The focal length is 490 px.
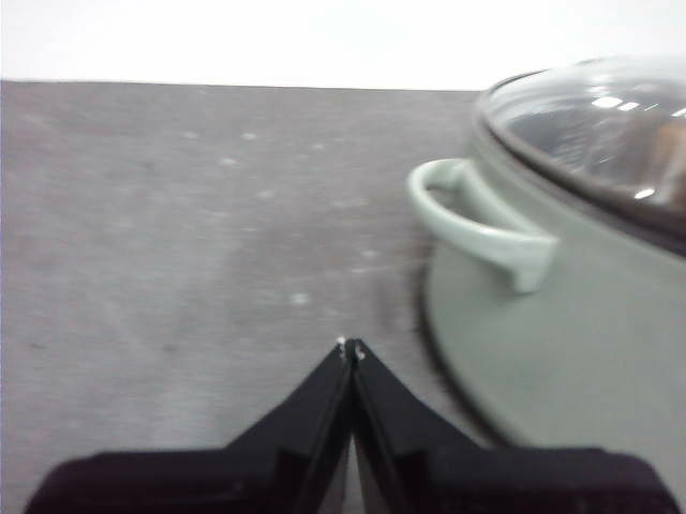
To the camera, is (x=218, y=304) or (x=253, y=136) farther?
(x=253, y=136)

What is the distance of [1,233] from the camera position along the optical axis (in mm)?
356

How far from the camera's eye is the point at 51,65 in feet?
2.119

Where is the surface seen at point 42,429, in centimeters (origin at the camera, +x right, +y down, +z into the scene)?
(-14.6, 8.2, 23.1)

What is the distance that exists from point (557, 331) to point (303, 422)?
128 mm

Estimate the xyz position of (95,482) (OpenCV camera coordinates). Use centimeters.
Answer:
(-2.8, 2.5, 5.3)

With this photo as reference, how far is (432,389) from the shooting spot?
268mm

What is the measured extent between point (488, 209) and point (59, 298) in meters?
0.265

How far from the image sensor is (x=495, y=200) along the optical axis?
0.632ft

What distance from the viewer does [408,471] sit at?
64mm

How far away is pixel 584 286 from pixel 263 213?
11.29 inches

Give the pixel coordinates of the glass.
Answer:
(600, 130)

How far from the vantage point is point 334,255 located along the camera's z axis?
1.192 ft

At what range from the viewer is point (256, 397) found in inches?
10.02

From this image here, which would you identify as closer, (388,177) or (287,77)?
(388,177)

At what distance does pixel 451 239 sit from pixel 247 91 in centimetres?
55.4

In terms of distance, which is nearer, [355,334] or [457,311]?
[457,311]

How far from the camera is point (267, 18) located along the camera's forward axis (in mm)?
657
